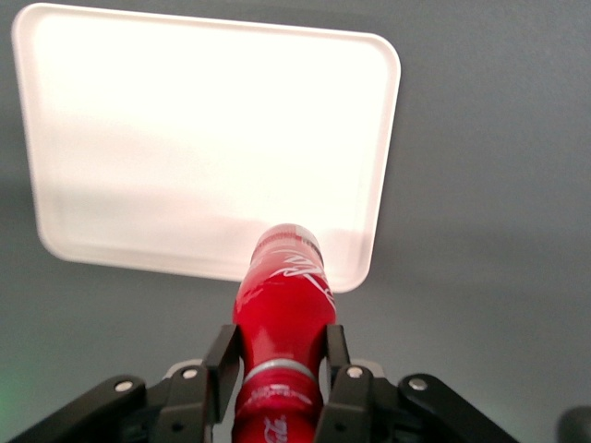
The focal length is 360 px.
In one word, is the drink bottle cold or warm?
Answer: Unknown
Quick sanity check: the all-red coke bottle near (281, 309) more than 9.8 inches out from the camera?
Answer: No
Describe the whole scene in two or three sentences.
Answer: A black gripper holds a red bottle with white lettering between its two fingers. Beyond the bottle is a white rectangular tray with rounded corners, resting on a plain grey surface. The tray looks empty, and the top of the bottle overlaps its near edge in the view.
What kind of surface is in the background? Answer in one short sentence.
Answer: It is a plain, smooth grey surface.
